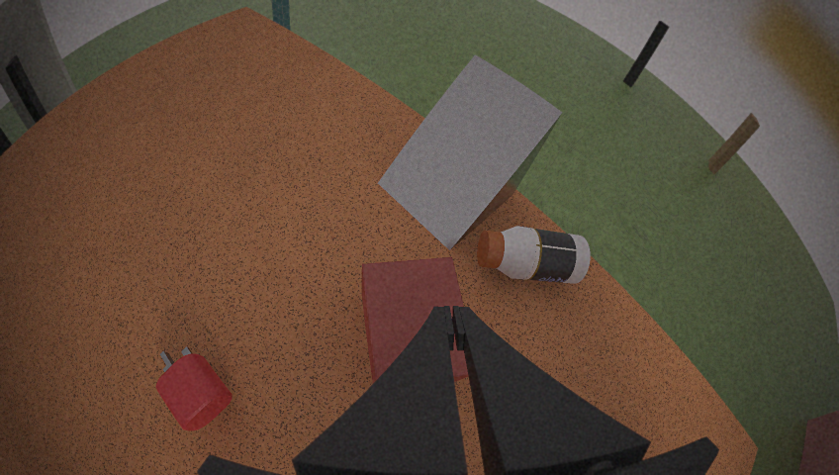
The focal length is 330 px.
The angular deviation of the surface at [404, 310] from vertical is 90°.
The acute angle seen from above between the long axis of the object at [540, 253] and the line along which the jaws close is 1°.
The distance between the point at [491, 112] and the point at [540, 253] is 12.5 centimeters.
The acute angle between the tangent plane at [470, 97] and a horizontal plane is 47°.
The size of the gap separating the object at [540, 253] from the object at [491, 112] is 1.1 centimeters.
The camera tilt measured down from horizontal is 58°.
